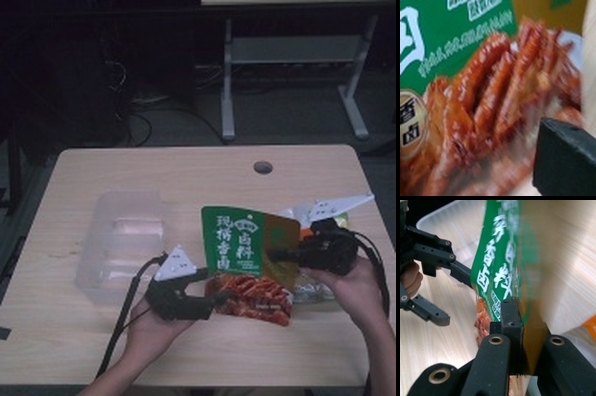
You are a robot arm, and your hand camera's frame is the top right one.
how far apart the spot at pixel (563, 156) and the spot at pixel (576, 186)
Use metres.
about 0.009 m
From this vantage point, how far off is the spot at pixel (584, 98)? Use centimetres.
about 28.3 cm
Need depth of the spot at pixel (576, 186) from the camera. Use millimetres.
about 90 mm
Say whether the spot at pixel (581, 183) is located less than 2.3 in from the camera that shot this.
no
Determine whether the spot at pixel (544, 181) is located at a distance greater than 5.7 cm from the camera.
yes
